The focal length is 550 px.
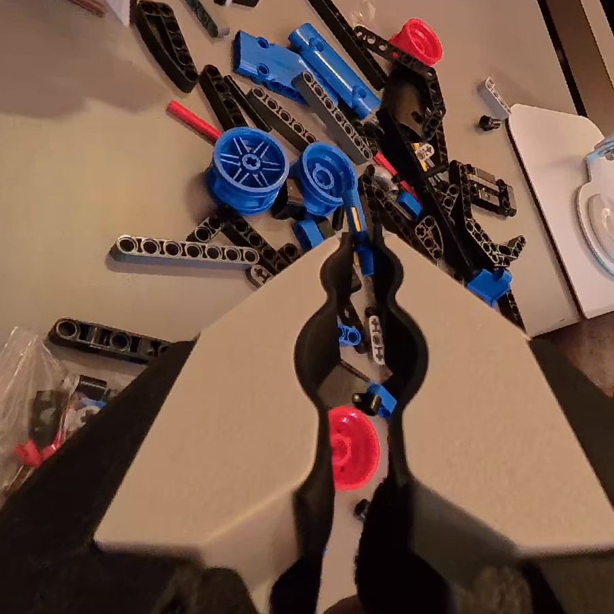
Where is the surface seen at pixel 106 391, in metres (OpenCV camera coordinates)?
(-0.063, 0.027, 0.186)

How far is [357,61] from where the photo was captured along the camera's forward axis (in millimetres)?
315

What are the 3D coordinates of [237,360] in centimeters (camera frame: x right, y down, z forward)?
(-1.1, 0.9, 9.2)

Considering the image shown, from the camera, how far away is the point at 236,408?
8.3 cm

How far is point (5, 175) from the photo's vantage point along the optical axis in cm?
19.3

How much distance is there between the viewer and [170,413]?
3.27 inches

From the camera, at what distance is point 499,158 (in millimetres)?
377

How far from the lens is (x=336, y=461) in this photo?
0.214 meters

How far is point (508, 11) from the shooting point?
0.465m

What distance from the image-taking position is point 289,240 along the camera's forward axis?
0.251 metres

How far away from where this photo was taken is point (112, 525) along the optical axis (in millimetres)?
69
